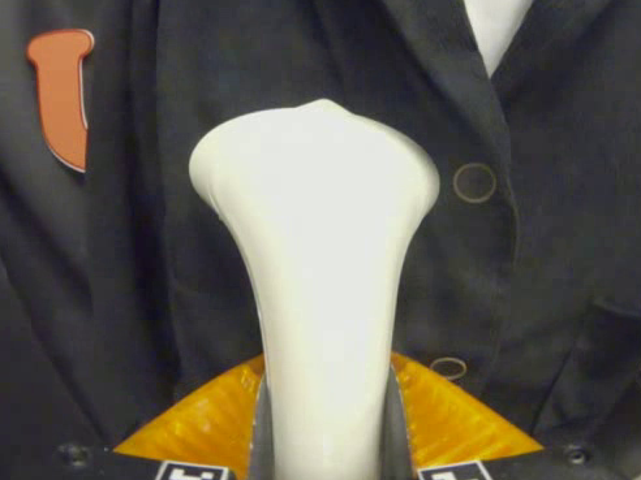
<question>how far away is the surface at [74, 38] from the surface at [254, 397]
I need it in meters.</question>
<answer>0.750 m</answer>
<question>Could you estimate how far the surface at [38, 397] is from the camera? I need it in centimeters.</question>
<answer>78.1 cm</answer>
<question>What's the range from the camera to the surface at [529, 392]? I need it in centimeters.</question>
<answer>23.3 cm</answer>
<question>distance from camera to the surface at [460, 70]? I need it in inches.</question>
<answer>5.8 in</answer>
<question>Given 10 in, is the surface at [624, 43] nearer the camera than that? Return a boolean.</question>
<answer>True</answer>
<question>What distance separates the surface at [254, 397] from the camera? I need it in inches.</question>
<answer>4.6 in</answer>
